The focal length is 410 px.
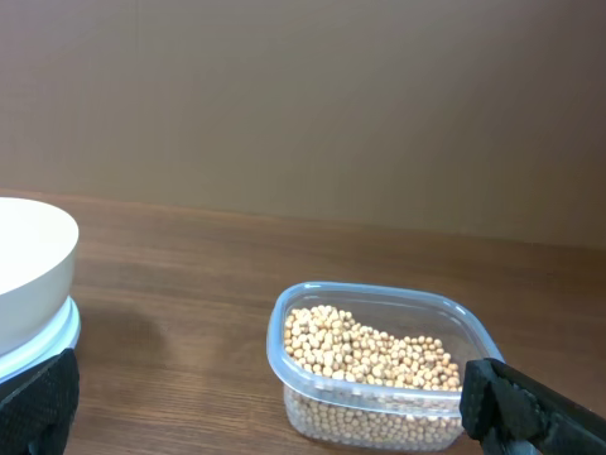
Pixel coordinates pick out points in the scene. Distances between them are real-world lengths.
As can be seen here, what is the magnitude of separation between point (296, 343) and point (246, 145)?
0.373m

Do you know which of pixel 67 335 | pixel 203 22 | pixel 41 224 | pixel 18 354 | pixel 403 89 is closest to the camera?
pixel 18 354

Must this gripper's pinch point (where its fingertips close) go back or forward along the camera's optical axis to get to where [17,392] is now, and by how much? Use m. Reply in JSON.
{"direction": "back", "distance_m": 0.025}

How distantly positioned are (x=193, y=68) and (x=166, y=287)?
29.9cm

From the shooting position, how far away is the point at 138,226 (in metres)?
0.552

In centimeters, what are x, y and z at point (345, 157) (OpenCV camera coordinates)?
(6.0, -10.1, 59.8)

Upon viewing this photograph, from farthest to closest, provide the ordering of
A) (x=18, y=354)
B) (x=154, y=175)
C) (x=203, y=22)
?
1. (x=154, y=175)
2. (x=203, y=22)
3. (x=18, y=354)

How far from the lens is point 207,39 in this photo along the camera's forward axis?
527 millimetres

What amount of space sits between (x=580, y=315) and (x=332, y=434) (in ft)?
1.204

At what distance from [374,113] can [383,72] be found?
53mm

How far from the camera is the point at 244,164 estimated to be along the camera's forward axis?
1.974 ft

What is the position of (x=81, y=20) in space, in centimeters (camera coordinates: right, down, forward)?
(-29.0, -27.1, 51.4)

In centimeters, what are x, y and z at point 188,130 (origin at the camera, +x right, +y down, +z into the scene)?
(-16.5, -13.9, 57.9)

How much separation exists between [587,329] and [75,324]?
521 mm

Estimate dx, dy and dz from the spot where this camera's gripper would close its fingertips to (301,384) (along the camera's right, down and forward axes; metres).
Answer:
(0.005, 0.061, 0.155)

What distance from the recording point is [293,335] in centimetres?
28.9

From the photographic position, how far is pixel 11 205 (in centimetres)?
34.5

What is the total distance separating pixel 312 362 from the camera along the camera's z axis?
10.55 inches

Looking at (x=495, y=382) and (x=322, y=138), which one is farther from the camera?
(x=322, y=138)

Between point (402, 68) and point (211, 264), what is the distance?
354 millimetres

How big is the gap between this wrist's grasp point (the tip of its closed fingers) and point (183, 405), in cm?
24.8

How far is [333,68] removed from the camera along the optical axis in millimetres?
545

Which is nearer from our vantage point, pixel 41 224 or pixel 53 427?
pixel 53 427

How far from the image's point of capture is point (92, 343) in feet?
1.141

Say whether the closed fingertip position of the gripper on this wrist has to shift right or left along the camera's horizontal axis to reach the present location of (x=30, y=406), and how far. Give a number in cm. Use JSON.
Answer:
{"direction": "left", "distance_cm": 4.5}

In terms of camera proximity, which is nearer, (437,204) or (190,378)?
(190,378)

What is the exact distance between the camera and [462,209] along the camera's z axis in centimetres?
63.5
